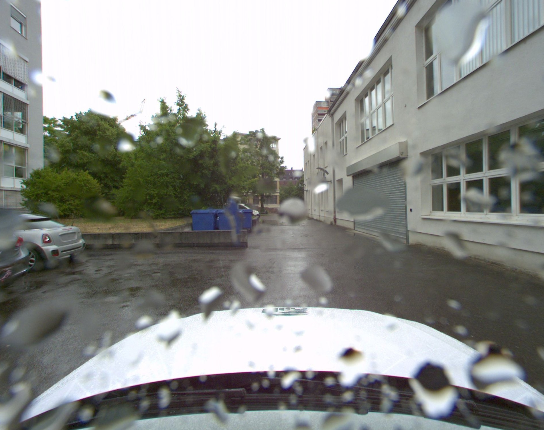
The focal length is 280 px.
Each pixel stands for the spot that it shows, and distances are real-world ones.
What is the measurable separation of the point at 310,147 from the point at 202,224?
1999cm

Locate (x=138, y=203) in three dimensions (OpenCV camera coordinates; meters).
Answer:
(-8.29, -0.74, 17.60)

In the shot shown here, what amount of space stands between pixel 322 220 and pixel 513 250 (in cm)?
1952

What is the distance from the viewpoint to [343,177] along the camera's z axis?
1851 cm

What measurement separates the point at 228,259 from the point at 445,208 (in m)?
6.74

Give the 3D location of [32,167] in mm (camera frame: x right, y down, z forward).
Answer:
(-17482, -3457, 20729)

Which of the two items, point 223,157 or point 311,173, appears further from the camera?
point 311,173

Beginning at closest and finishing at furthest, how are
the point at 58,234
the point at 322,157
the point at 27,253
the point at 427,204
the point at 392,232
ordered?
1. the point at 27,253
2. the point at 58,234
3. the point at 427,204
4. the point at 392,232
5. the point at 322,157

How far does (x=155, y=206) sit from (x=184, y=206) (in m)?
1.68

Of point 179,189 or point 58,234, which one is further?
point 179,189

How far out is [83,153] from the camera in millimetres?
28248

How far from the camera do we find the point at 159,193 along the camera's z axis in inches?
668

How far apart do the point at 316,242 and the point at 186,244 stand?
4868mm

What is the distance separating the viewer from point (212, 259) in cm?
808

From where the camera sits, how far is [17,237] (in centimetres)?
494

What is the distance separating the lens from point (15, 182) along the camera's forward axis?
1929 cm

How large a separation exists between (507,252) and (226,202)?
701 inches

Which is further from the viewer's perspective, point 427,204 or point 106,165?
point 106,165

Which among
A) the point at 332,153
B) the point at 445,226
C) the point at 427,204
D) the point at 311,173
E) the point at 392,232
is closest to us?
the point at 445,226

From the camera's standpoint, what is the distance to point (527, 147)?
7.81 metres

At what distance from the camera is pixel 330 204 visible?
2176cm

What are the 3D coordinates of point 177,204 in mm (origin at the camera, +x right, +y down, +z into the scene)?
(-5931, -654, 17765)

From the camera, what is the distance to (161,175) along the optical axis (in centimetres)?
1720
